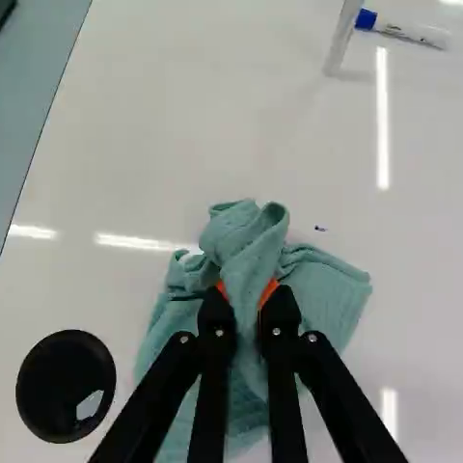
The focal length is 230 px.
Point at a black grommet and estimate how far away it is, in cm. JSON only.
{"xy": [67, 387], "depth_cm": 19.3}
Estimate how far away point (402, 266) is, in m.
0.216
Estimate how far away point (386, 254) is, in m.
0.219
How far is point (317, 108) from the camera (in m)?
0.259
